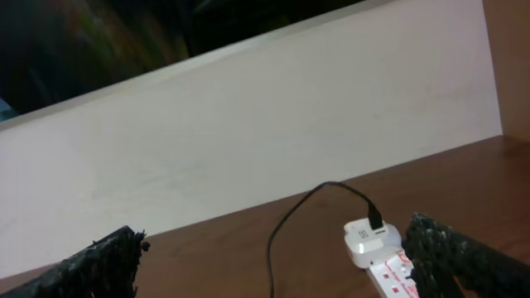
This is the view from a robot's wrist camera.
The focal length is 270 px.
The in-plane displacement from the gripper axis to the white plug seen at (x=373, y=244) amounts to 14 centimetres to the right and 18 centimetres down.
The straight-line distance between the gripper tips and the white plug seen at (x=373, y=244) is 29 centimetres.
